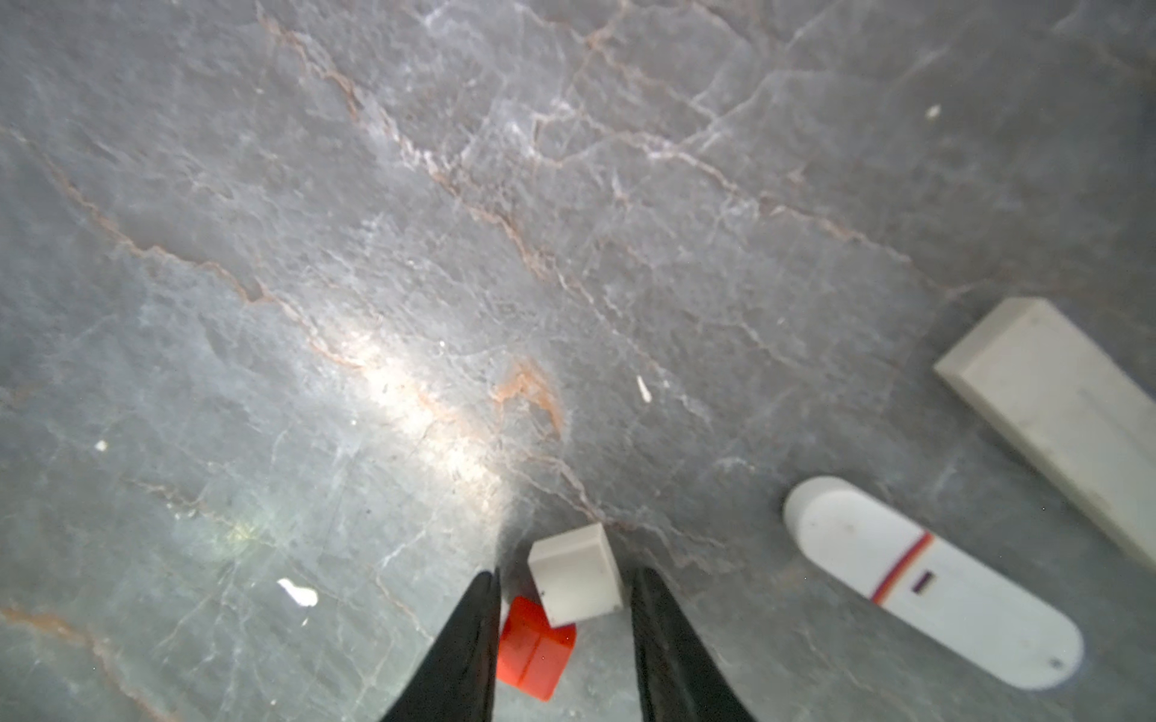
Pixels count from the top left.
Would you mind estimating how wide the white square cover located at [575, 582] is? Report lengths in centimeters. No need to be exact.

Approximately 2 cm

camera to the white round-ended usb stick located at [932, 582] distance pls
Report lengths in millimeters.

Approximately 80 mm

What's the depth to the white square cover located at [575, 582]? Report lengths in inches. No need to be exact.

Approximately 4 in

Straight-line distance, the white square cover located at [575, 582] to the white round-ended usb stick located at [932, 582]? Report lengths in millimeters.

Approximately 72 mm

